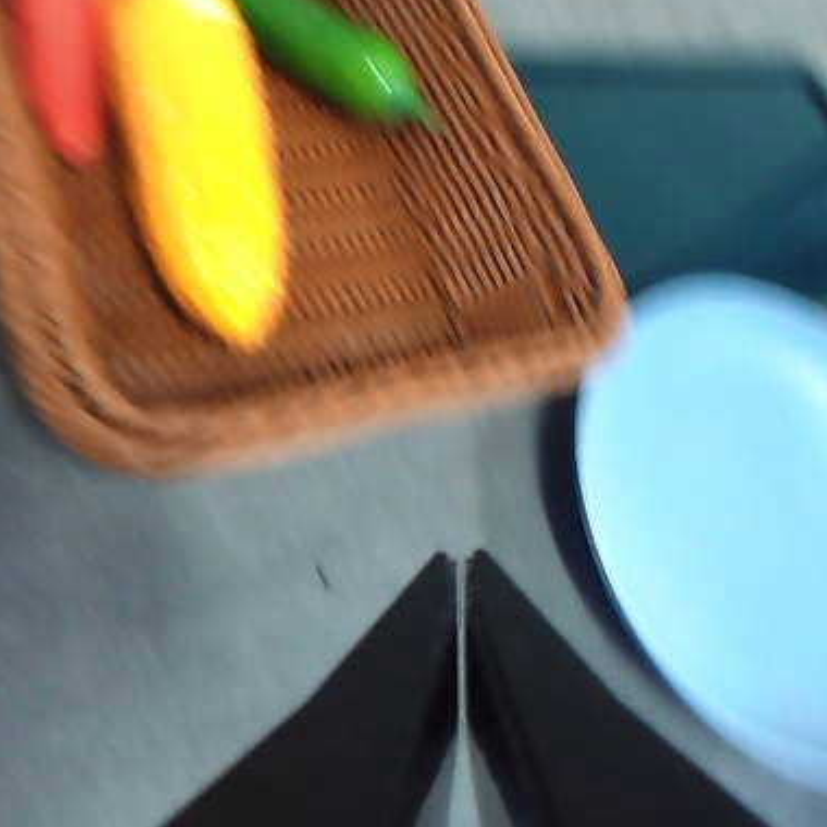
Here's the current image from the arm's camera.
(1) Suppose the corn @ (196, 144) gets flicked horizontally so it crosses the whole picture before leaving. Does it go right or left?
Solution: right
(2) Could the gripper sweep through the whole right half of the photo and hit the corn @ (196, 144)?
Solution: no
